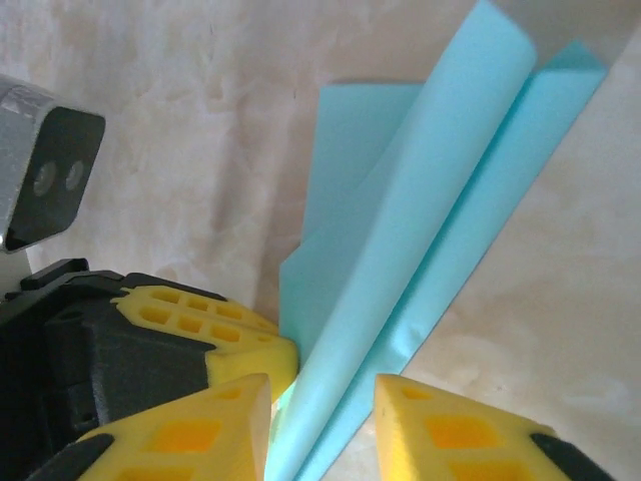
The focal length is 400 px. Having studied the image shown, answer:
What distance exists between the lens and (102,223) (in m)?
0.266

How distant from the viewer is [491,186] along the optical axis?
0.101 m

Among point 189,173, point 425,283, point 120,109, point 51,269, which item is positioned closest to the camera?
point 425,283

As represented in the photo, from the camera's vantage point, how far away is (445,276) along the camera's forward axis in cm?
11.0

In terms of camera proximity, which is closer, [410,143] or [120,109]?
[410,143]

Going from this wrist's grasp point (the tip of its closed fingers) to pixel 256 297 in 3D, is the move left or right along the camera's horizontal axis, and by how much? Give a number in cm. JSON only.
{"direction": "left", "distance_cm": 2.7}

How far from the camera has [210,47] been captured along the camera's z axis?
18.4 cm

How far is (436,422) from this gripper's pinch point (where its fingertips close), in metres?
0.031

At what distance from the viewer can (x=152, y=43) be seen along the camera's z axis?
219 millimetres

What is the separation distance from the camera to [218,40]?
0.589ft

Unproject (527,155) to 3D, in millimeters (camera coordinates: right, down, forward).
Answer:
(51, -22, 97)

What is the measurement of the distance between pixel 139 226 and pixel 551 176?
213mm

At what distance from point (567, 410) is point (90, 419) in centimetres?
13.3

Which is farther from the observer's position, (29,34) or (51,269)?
(29,34)

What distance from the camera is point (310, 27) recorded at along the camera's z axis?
144 mm

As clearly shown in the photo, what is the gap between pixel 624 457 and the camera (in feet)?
0.285

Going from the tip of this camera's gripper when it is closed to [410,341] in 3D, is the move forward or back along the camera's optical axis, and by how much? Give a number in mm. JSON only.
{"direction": "forward", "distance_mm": 25}

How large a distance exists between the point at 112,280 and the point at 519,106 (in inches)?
5.60

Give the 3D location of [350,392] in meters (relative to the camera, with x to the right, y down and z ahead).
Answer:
(0.010, 0.049, 0.131)

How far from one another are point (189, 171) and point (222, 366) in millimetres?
114

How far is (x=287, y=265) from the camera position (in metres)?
0.153

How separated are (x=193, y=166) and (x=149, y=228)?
55 millimetres

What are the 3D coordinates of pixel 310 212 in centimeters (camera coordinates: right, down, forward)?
(-0.4, -1.2, 14.5)

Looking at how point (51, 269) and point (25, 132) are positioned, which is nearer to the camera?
point (25, 132)

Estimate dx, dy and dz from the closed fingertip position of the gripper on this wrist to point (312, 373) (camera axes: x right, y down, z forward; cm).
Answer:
(-0.3, 0.6, 3.5)

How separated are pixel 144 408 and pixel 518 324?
0.354 ft

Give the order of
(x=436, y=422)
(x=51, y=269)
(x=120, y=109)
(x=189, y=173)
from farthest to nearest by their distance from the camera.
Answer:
(x=120, y=109), (x=189, y=173), (x=51, y=269), (x=436, y=422)
